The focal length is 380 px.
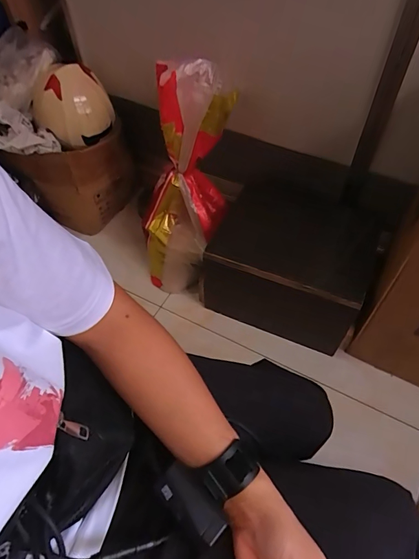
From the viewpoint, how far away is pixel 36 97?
3.625 feet

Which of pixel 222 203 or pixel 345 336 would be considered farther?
pixel 222 203

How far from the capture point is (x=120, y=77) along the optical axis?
1.192m

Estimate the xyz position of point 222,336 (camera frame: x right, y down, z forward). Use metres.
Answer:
(0.038, 0.172, 1.137)

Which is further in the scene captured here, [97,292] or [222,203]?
[222,203]

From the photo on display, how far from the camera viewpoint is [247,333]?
1.125 metres

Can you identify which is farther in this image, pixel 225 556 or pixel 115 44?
pixel 115 44

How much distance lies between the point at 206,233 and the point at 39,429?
0.859 metres

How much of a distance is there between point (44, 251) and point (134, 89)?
1074 millimetres

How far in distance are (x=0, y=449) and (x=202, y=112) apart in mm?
897

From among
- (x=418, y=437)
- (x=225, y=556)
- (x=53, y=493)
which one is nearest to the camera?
(x=53, y=493)

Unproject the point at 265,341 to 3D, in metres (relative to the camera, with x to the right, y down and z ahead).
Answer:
(0.164, 0.181, 1.109)

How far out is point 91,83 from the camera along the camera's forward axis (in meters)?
1.128

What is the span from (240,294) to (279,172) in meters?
0.412

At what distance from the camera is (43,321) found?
0.316 meters

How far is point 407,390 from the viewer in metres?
1.005

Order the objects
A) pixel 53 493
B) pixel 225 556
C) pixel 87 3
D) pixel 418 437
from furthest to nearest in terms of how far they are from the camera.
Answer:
1. pixel 87 3
2. pixel 418 437
3. pixel 225 556
4. pixel 53 493

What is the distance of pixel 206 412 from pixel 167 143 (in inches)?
30.03

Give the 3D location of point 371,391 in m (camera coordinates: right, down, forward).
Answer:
(0.434, 0.300, 1.011)

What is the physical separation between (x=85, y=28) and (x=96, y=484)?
1.271m

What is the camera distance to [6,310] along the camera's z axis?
28.1 cm

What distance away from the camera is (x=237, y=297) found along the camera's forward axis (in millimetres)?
1048

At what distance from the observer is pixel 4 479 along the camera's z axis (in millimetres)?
243
